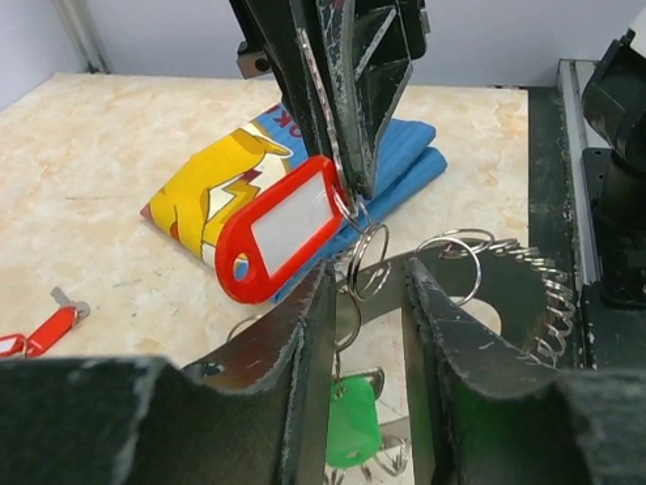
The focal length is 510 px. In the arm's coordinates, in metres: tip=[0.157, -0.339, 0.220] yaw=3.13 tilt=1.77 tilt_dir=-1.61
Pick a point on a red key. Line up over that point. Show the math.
Red key: at (9, 344)
Spot straight below the gripper: below the picture
Gap right in the picture ≈ -0.302 m
Gap up in the picture ≈ 0.132 m
Picture right, in the arm's axes = (cos(yaw), sin(yaw)) = (cos(3.13), sin(3.13)) = (-1.000, 0.012)
Picture up, in the arm's axes = (-sin(yaw), cos(yaw)) = (-0.012, -1.000)
Move = gap right × picture right + gap up × picture up = -0.302 × (-1.000, 0.012) + 0.132 × (-0.012, -1.000) = (0.300, -0.136) m
Goal = tip + move = (0.157, -0.339) + (0.300, -0.136) = (0.457, -0.475) m
Distance to move = √(0.300² + (-0.136)²) = 0.329 m
Lined up to begin with (within 0.02 m)? 0.329 ≥ 0.02, so no
